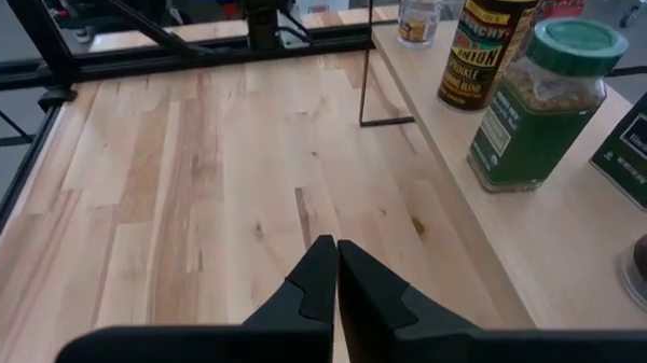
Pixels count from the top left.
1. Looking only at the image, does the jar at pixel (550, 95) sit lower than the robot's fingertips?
no
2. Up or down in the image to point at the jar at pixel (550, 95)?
up
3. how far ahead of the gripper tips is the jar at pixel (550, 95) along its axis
about 4.1 inches
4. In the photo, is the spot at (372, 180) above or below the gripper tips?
above
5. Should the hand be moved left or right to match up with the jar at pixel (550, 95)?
right
